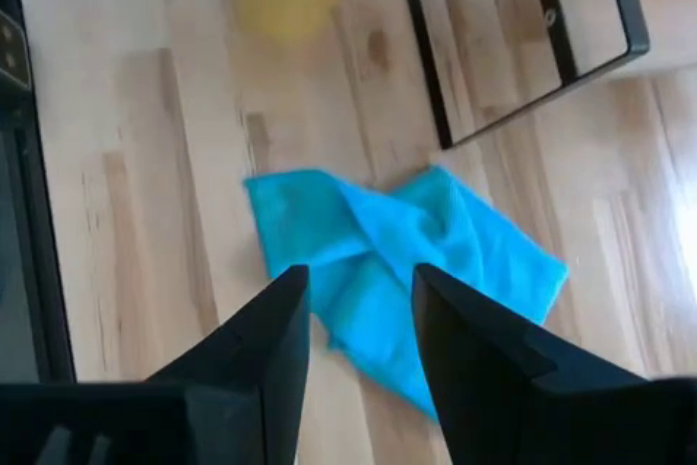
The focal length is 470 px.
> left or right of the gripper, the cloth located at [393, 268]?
Right, no doubt.
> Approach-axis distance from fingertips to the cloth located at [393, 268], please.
Roughly 20.1 cm ahead of the tips.
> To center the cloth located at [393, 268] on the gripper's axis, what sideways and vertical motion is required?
It's 4.0 cm right and 10.5 cm down in the gripper's frame.
